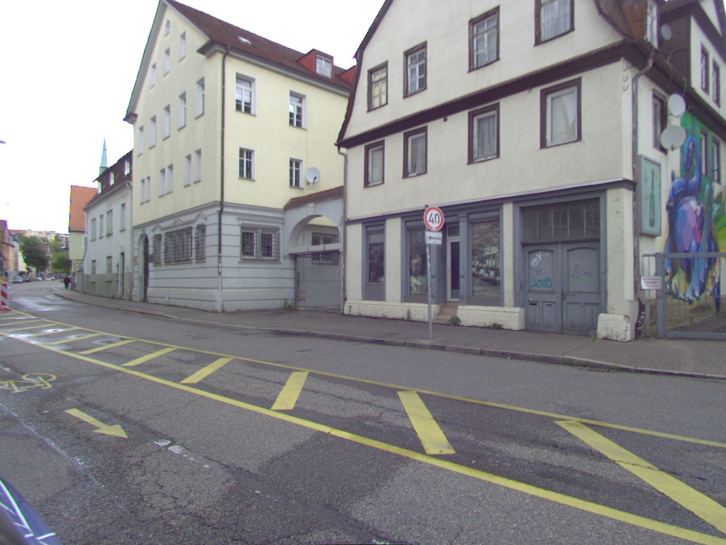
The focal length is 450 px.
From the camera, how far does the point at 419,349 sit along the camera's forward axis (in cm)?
1057

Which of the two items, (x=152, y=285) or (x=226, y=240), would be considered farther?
(x=152, y=285)

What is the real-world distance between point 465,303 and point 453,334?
201 centimetres

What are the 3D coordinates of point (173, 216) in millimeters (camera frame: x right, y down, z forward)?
(-9409, -2688, 22565)

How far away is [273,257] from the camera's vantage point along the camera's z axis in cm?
2100

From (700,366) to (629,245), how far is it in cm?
353

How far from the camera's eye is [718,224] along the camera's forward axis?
1554cm

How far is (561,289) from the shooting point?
1170 centimetres

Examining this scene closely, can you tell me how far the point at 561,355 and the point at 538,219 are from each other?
18.3 ft

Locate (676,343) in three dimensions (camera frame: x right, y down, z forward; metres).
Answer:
(6.95, 1.52, 9.98)

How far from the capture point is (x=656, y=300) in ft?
37.1

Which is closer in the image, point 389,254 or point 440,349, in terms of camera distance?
point 440,349

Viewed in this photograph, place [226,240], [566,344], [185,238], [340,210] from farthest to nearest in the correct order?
[185,238] → [226,240] → [340,210] → [566,344]

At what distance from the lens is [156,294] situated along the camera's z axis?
24.2m

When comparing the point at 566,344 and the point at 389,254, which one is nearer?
the point at 566,344

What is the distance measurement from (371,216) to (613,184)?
27.1 feet

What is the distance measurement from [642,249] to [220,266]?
1520cm

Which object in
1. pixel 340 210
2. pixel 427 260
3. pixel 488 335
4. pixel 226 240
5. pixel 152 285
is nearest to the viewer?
pixel 488 335

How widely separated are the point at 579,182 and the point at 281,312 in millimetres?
13084

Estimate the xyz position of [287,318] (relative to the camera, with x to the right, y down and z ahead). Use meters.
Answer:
(-2.85, 1.67, 17.21)

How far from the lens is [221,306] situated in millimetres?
19000

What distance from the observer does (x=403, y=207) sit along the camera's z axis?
50.6ft

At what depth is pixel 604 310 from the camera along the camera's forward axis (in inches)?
424
